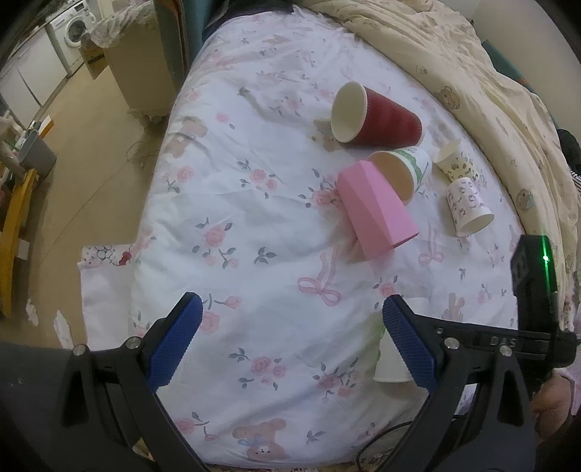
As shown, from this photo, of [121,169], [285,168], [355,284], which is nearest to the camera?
[355,284]

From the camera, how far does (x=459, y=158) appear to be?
0.26 m

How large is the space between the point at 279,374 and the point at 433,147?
16.56 inches

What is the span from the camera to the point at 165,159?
0.741 ft

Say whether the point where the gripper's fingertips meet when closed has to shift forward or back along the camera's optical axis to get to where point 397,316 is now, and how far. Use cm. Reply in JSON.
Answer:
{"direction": "back", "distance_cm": 3.7}

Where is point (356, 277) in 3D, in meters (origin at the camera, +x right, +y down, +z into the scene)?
(0.070, 0.047, 0.231)

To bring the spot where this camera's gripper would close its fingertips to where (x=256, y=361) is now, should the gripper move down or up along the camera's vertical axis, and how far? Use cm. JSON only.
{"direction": "down", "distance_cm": 8.4}

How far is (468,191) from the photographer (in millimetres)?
242

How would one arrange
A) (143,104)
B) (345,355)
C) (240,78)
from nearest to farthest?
1. (345,355)
2. (240,78)
3. (143,104)

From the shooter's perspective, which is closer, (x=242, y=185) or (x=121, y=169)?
(x=242, y=185)

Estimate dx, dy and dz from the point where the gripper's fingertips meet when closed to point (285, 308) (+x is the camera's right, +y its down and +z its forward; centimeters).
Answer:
(-0.6, 3.7, 7.4)

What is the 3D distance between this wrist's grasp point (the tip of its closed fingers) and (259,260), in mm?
92

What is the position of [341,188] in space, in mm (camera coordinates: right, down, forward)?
(54, -48, 236)

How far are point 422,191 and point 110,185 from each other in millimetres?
1039

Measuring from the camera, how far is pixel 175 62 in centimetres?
31.0

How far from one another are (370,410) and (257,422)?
0.12m

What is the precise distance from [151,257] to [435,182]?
0.40 m

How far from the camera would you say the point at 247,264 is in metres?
0.21

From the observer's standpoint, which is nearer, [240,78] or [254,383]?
[254,383]

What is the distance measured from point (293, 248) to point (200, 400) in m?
0.18

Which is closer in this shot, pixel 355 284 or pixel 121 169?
pixel 355 284

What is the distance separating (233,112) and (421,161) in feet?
0.82

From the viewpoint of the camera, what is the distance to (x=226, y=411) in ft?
0.50

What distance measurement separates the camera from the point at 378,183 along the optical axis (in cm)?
21.2

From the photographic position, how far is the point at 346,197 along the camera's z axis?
23.0 centimetres

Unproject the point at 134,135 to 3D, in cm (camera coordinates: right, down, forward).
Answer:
(-71.1, -44.0, 76.0)

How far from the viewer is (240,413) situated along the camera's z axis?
0.15m
